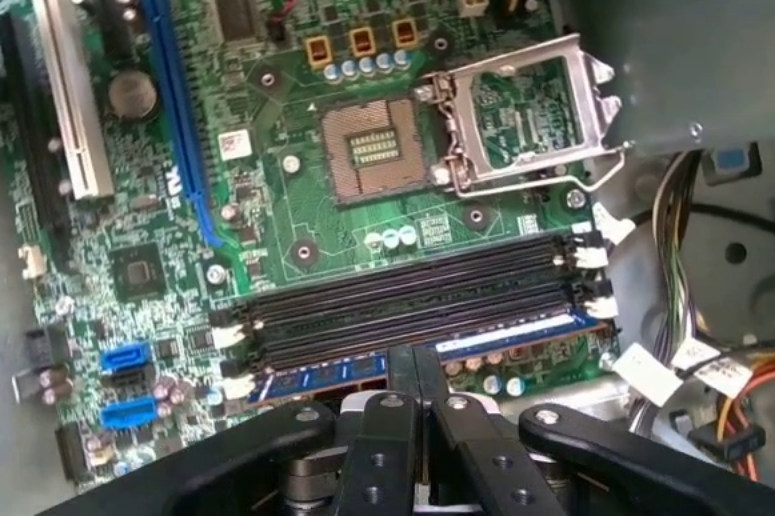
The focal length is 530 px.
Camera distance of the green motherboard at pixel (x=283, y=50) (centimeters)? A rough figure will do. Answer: About 23 cm from the camera.
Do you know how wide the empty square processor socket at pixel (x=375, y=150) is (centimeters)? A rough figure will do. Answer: About 4 cm.
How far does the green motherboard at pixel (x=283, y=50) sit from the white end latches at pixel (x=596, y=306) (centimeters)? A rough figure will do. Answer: 17 cm
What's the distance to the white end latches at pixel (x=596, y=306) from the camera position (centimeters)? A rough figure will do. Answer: It's roughly 21 cm from the lens.
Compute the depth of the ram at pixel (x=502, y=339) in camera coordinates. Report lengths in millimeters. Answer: It's 198 mm away.
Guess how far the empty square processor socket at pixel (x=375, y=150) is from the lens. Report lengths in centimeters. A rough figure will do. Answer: Maybe 23 cm.
